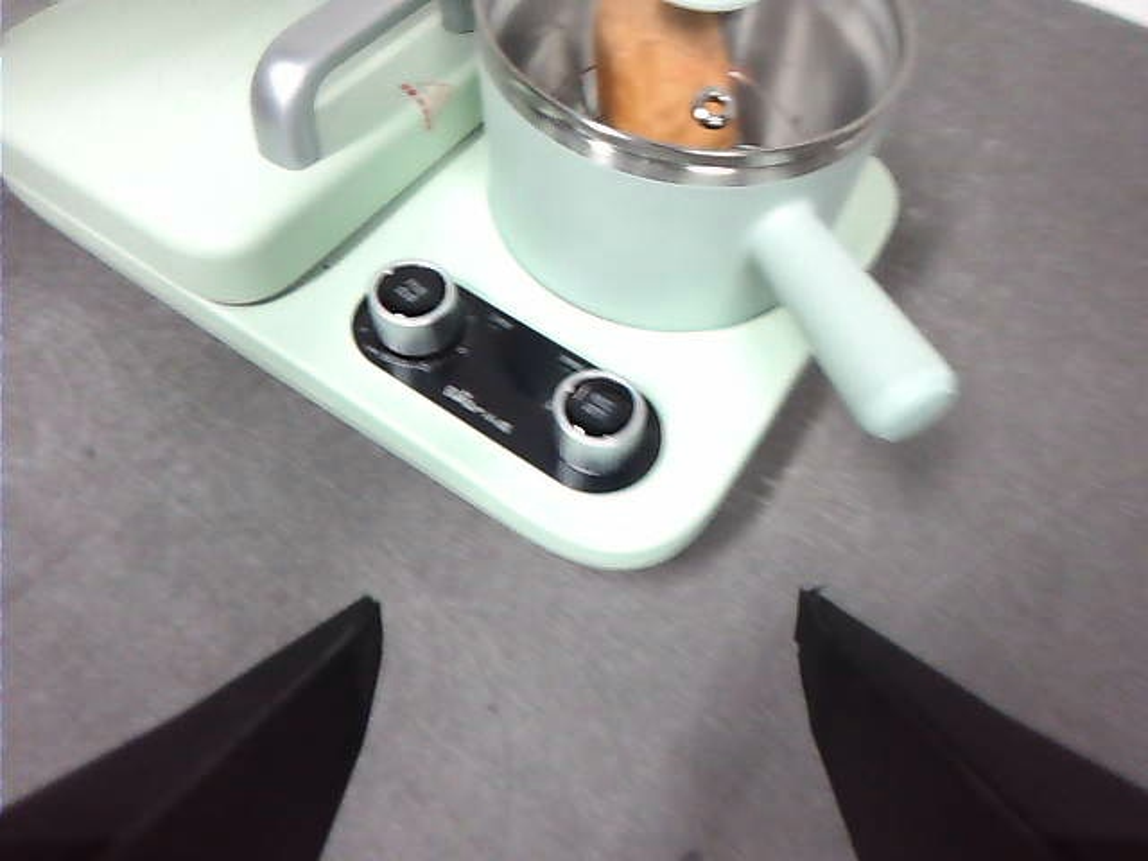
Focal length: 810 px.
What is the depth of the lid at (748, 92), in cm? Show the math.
Real size ≈ 13.5 cm
Opposite edges: (504, 92), (897, 92)
Apparent size = 897 - 504 = 393 px
Depth = focal length · real size / apparent size = 810 · 13.5 / 393 = 27.8 cm
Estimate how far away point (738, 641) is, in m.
0.323
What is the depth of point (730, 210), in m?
0.274
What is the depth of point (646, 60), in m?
0.298
